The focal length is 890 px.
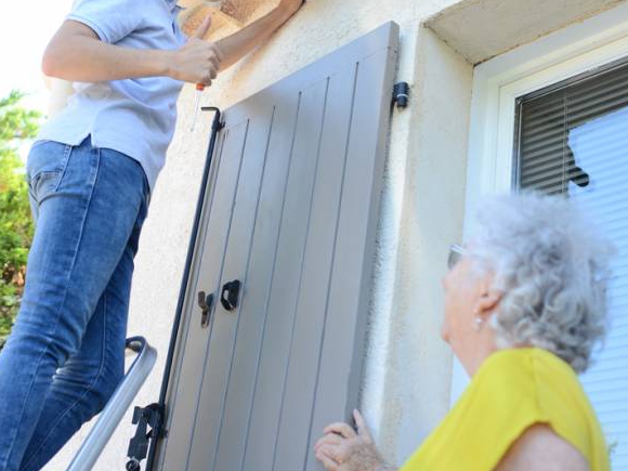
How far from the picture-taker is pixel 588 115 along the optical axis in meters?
2.43

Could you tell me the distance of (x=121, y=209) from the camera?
2.20m

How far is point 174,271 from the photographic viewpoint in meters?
3.07

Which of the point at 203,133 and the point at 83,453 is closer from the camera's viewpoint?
the point at 83,453

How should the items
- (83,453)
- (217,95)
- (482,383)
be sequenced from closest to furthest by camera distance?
(482,383) < (83,453) < (217,95)

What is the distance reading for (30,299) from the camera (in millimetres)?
2016

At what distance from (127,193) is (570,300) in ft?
4.04

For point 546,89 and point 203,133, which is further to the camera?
point 203,133

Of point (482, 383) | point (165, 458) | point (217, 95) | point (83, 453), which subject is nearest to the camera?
point (482, 383)

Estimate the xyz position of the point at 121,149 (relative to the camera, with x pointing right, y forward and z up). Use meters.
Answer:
(-0.50, 2.25, 0.22)

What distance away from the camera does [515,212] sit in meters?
1.49

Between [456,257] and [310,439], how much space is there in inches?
25.7

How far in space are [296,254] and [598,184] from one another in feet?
2.62

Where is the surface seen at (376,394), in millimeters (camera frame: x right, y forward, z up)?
(143, 2099, -369)

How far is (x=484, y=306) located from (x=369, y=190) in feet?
2.83

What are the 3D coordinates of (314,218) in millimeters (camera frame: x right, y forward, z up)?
(1, 2375, 47)

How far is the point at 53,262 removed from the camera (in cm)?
205

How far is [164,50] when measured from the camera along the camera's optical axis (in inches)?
91.7

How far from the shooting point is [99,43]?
86.5 inches

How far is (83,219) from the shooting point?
2122 mm

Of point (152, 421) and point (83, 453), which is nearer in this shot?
point (83, 453)

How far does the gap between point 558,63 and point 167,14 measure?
44.3 inches

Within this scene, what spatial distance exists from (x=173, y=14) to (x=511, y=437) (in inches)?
73.0
